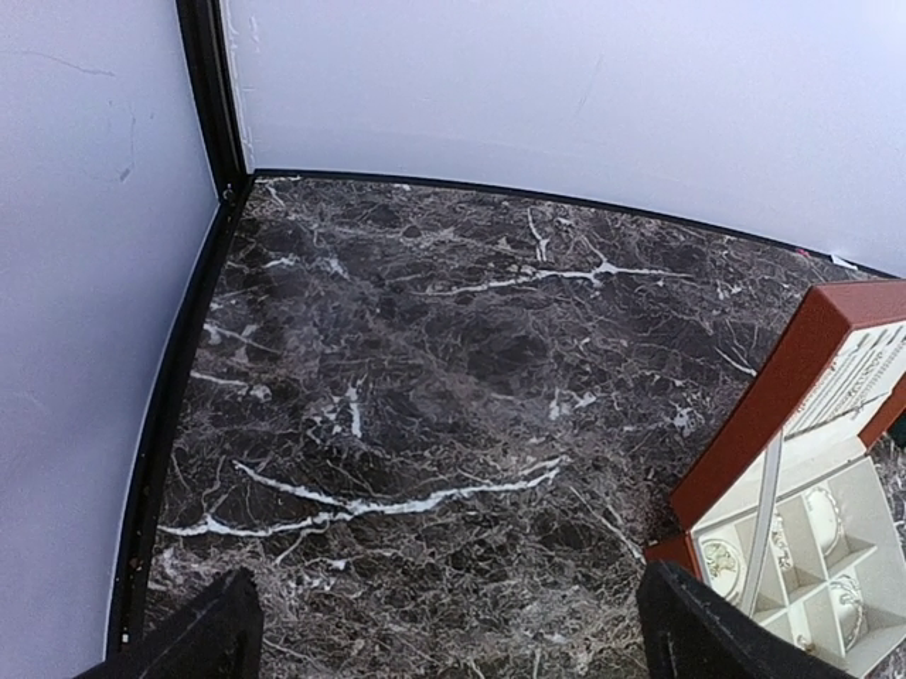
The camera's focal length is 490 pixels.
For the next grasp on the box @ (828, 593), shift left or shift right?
right
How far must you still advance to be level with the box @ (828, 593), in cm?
about 9.7 cm
